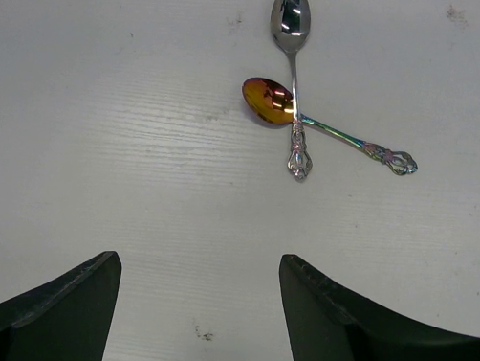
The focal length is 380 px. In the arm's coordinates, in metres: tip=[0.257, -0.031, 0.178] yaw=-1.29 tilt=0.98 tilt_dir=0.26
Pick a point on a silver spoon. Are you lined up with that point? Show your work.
Silver spoon: pixel (291, 31)
Spot straight below the gripper: (202, 257)
Gap right in the picture: about 0.074 m
Gap up in the picture: about 0.188 m
Picture right, in the arm's axes = (cos(yaw), sin(yaw)) = (cos(-1.29), sin(-1.29)) = (0.277, -0.961)
Picture up, in the arm's axes = (-sin(yaw), cos(yaw)) = (0.961, 0.277)
Move = gap right * picture right + gap up * picture up = 0.074 * (0.277, -0.961) + 0.188 * (0.961, 0.277) = (0.201, -0.019) m
New position = tip + move = (0.257, -0.031) + (0.201, -0.019) = (0.458, -0.050) m
Length of the move = sqrt(0.201^2 + (-0.019)^2) = 0.202 m
Lined up (within 0.02 m)? 0.202 >= 0.02, so no
